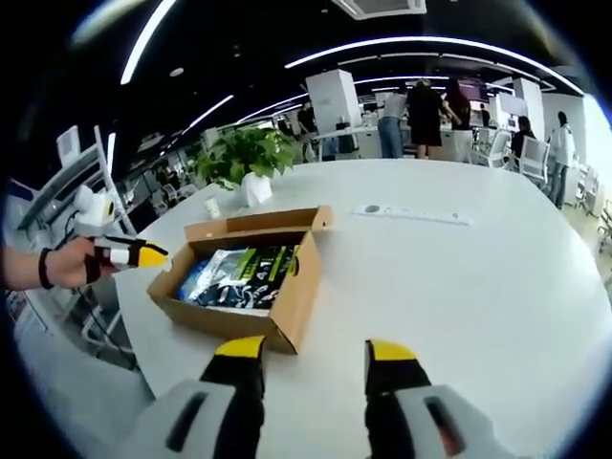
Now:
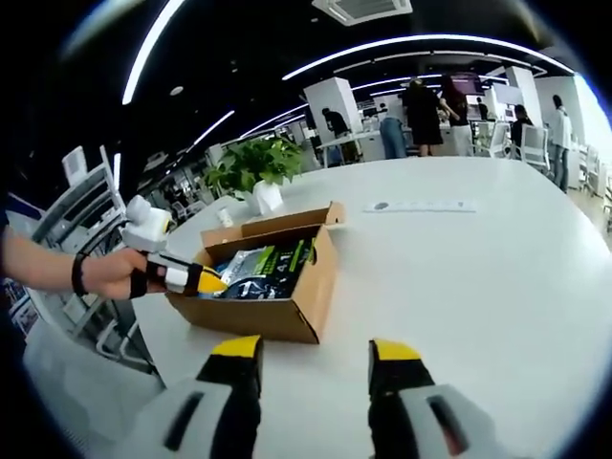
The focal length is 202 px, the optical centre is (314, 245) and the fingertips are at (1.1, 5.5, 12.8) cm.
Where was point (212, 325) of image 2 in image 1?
[193, 326]
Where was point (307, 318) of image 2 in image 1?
[285, 333]
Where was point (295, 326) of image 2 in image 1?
[273, 338]
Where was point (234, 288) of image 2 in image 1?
[212, 291]
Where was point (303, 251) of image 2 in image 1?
[285, 258]
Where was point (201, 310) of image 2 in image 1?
[181, 312]
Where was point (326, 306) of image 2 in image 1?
[306, 316]
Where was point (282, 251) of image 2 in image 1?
[263, 257]
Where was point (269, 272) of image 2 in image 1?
[248, 278]
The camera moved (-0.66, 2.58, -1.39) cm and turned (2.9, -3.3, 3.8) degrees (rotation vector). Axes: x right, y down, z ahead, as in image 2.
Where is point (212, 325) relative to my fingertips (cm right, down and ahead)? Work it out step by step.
In image 1: (193, 326)
Lens distortion: too large to triangulate
Depth ≈ 29.9 cm
Right of the camera ≈ -17.6 cm
Down from the camera ≈ 13.8 cm
From the fingertips = (right, down, depth) - fingertips = (-17.6, 13.8, 29.9) - (1.1, 5.5, 12.8) = (-18.7, 8.3, 17.1) cm
Between the fingers? no
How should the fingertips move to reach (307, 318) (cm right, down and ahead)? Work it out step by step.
In image 1: (285, 333)
Lens distortion: too large to triangulate
Depth ≈ 21.5 cm
Right of the camera ≈ -0.8 cm
Down from the camera ≈ 8.1 cm
From the fingertips = (right, down, depth) - fingertips = (-0.8, 8.1, 21.5) - (1.1, 5.5, 12.8) = (-1.9, 2.6, 8.7) cm
Between the fingers? no
